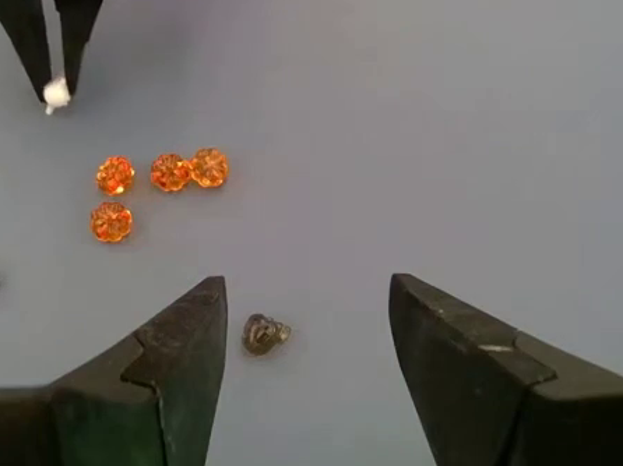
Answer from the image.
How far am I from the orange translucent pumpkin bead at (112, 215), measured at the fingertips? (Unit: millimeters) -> 175 mm
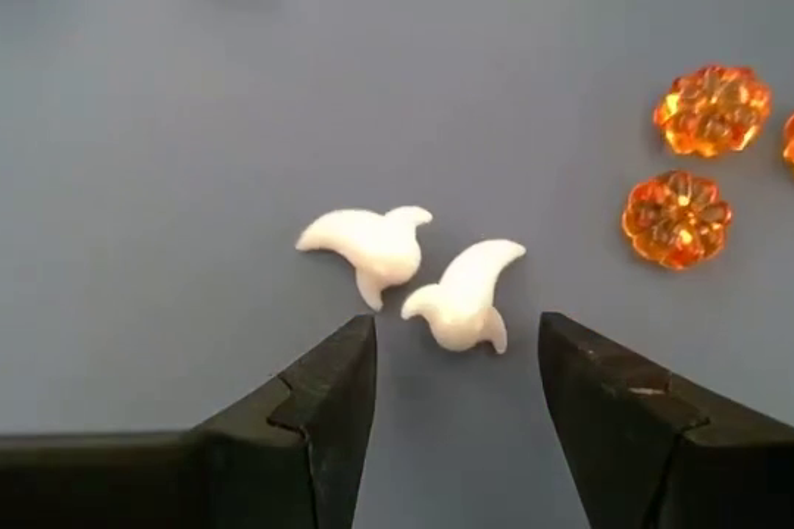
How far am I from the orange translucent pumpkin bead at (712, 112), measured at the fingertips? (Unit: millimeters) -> 83 mm
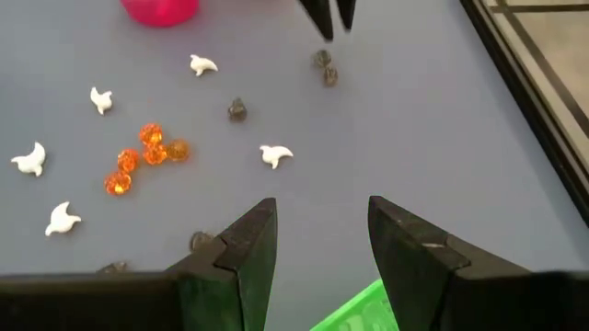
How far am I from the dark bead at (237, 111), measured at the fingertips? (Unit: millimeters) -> 246 mm
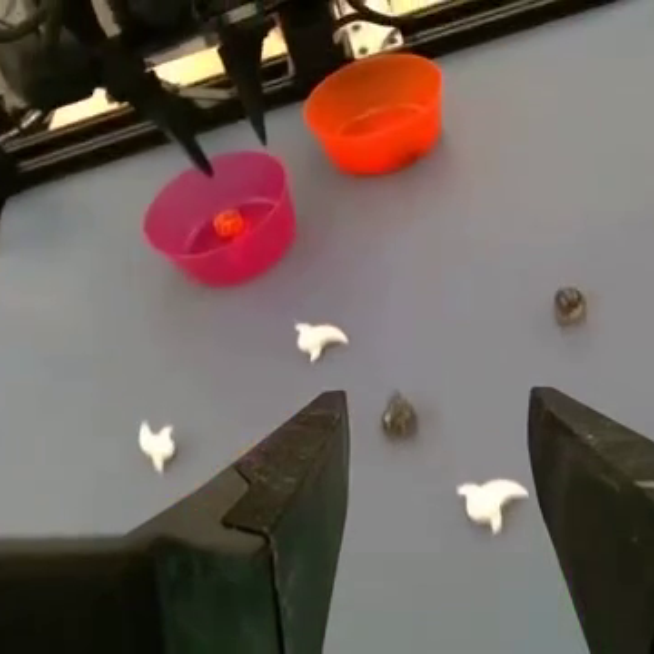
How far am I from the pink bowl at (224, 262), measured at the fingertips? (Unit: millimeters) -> 350 mm
